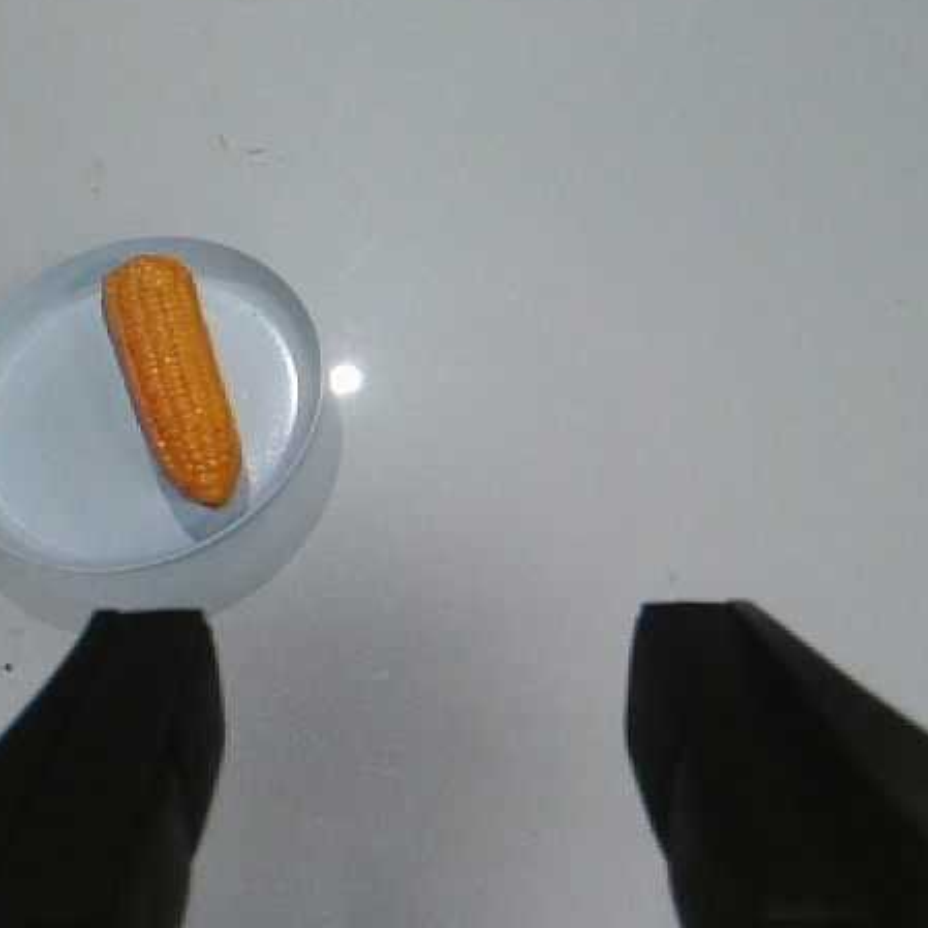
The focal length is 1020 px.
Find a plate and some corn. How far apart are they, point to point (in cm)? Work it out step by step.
Plate: pixel (48, 468), depth ≈ 48.6 cm
Corn: pixel (149, 296), depth ≈ 47.7 cm
Difference across the image ≈ 9.5 cm
Depth difference = 48.6 - 47.7 = 0.9 cm
Straight-line distance = sqrt(difference across the image^2 + depth difference^2) = sqrt(9.5^2 + 0.9^2) = 9.5 cm
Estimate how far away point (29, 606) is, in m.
0.456
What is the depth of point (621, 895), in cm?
38.3
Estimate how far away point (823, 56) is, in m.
0.583
